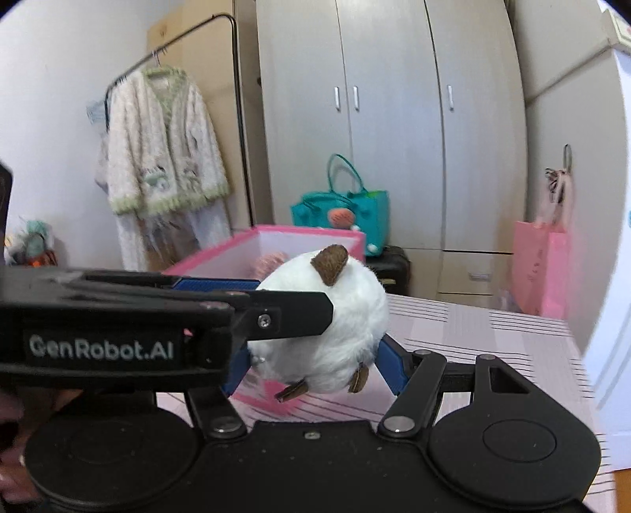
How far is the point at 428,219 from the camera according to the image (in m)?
1.06

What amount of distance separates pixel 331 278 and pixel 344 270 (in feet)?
0.04

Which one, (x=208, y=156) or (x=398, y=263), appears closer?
(x=398, y=263)

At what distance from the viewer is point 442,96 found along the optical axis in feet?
2.79

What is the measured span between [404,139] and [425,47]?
0.40m

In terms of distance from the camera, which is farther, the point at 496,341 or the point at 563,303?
the point at 563,303

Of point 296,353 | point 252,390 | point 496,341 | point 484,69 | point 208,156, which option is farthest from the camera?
point 208,156

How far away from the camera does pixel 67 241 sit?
1.16 metres

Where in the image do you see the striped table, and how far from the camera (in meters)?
[493,336], 0.354 meters

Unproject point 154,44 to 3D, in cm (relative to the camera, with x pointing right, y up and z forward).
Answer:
(-101.6, 147.6, 124.9)

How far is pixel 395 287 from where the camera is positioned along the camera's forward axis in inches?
38.38

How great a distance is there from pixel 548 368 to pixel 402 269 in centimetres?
69.9

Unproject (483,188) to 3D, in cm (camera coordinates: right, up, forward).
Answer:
(64.9, 32.0, 94.0)

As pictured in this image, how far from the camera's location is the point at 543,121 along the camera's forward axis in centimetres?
68.0

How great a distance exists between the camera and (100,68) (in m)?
1.04

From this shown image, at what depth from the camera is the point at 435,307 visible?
1.458 ft

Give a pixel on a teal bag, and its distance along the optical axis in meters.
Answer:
(372,218), 0.933 meters

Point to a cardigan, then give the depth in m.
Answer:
(158, 146), 0.987 m

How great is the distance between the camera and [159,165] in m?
1.00

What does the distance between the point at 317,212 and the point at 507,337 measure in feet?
2.43
